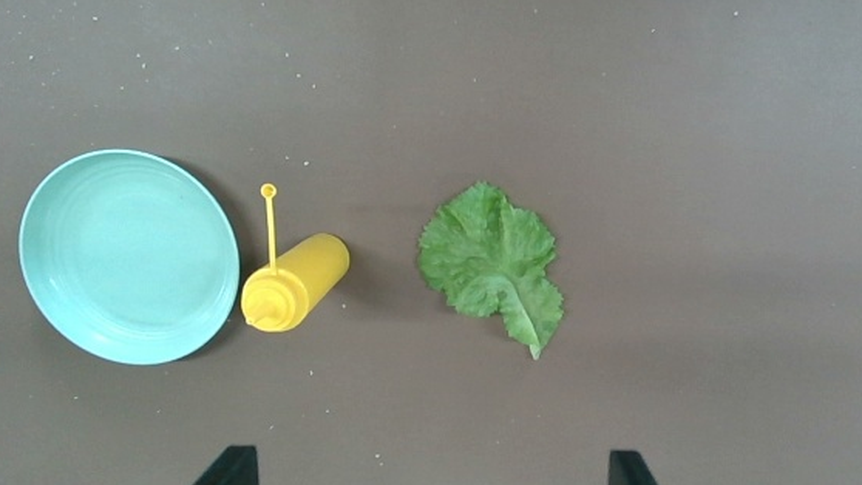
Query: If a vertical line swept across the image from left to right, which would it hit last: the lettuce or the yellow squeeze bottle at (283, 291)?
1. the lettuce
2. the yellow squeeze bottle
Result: 1
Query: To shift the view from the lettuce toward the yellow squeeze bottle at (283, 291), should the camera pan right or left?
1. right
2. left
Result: 2
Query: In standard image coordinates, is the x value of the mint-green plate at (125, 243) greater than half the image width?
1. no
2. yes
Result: 1
